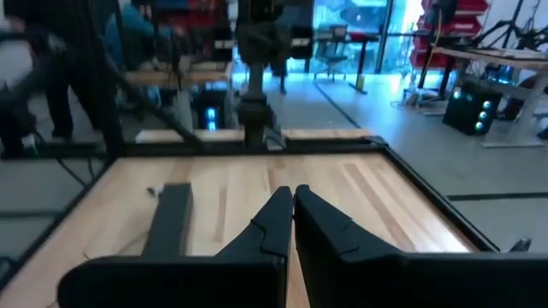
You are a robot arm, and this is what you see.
<question>Check whether the distance from the camera to the point at (369, 257) is below 10 cm.
(1) Yes
(2) No</question>
<answer>(1) Yes</answer>
<question>Check whether the distance from the camera to the point at (376, 85) is below 100 cm.
(1) No
(2) Yes</question>
<answer>(1) No</answer>
<question>Check whether the distance from the camera to the point at (336, 36) is below 90 cm.
(1) No
(2) Yes</question>
<answer>(1) No</answer>
<question>Check whether the distance from the camera to the point at (77, 203) is below 40 cm.
(1) Yes
(2) No</question>
<answer>(2) No</answer>
<question>Check whether the distance from the camera to the point at (484, 91) is below 440 cm.
(1) Yes
(2) No</question>
<answer>(1) Yes</answer>
<question>Check whether the distance from the camera to the point at (264, 164) is below 100 cm.
(1) Yes
(2) No</question>
<answer>(1) Yes</answer>
